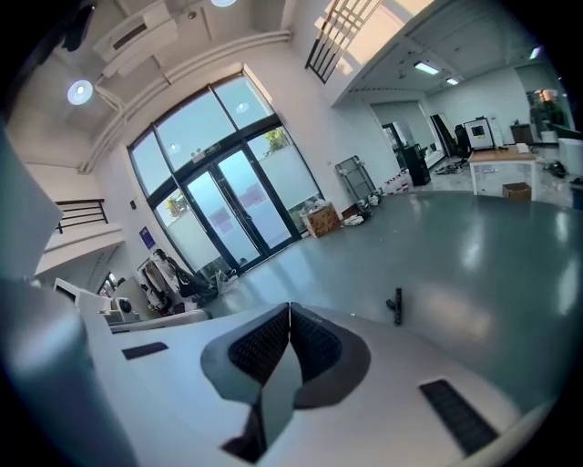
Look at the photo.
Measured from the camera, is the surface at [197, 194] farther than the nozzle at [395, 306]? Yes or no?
yes
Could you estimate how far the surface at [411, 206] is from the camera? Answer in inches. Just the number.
68.2
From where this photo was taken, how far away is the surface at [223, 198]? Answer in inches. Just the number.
102.2
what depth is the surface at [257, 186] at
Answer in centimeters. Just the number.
268.4
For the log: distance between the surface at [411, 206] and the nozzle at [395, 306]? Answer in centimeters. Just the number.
181.0
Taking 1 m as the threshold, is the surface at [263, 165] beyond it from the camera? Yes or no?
yes
